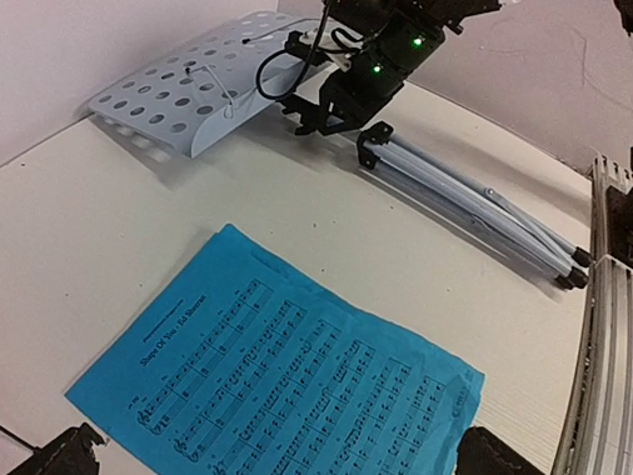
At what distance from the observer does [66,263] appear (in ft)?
1.214

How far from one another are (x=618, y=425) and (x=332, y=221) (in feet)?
1.295

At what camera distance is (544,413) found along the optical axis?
355 millimetres

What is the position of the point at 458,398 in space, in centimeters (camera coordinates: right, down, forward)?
(12.9, 14.3, 35.1)

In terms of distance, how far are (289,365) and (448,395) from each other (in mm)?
145

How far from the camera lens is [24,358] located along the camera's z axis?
295mm

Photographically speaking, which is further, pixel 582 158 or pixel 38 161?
pixel 582 158

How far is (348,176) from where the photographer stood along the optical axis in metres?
0.537

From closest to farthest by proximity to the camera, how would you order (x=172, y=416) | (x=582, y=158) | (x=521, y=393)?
(x=172, y=416), (x=521, y=393), (x=582, y=158)

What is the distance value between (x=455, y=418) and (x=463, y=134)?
0.496 meters

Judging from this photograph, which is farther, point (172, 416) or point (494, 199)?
point (494, 199)

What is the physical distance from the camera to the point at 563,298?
1.531 ft

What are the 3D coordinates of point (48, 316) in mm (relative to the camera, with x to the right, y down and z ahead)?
(-241, 73, 327)

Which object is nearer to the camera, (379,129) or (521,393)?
(521,393)

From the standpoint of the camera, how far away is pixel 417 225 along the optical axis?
1.638 feet

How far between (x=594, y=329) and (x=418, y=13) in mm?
410

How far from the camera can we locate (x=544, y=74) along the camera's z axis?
0.680m

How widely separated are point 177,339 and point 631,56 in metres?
0.828

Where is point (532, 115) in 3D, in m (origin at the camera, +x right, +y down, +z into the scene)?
(0.424, -0.235, 0.738)

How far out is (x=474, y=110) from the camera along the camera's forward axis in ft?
2.604

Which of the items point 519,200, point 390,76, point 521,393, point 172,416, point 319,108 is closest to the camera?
point 172,416

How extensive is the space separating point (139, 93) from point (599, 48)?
30.55 inches

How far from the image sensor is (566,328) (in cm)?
43.4
